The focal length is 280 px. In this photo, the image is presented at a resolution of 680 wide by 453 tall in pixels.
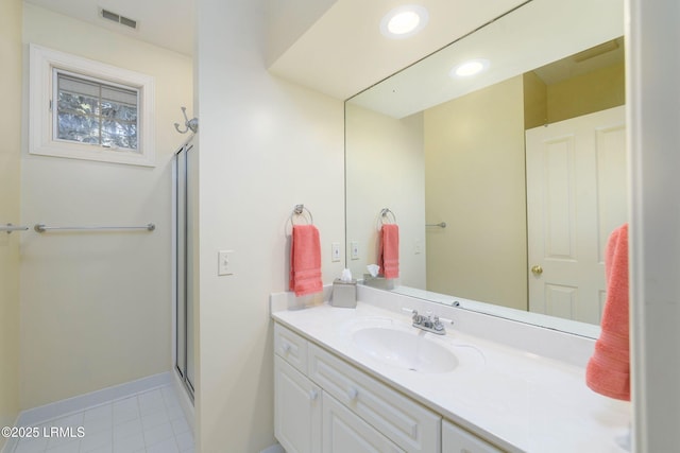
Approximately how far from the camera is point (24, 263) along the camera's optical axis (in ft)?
5.96

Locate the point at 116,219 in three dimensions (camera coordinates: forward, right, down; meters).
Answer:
(2.11, -1.68, -0.06)

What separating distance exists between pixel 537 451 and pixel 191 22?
9.26 feet

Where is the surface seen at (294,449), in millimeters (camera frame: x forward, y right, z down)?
(1307, -211, 1041)

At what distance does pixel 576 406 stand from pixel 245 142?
1.60 meters

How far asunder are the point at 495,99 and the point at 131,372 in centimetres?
302

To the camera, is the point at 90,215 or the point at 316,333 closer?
the point at 316,333

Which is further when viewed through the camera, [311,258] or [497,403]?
[311,258]

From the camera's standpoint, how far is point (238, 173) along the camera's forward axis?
143cm

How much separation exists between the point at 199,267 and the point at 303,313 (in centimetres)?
57

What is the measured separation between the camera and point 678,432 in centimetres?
31

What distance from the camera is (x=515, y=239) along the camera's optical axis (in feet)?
4.04

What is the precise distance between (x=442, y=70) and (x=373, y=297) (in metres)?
1.28

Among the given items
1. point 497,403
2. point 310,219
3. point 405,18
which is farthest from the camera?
point 310,219

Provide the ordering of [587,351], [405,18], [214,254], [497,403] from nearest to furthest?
[497,403]
[587,351]
[405,18]
[214,254]

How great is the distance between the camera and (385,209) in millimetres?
1784

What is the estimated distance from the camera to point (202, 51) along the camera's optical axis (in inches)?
52.7

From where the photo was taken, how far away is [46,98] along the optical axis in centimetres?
187

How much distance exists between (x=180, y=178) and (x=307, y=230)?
1225mm

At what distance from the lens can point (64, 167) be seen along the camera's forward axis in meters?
1.92

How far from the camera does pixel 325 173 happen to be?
1.74m

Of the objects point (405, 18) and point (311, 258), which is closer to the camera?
point (405, 18)

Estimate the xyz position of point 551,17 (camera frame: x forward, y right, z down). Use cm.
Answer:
(106, 80, -79)
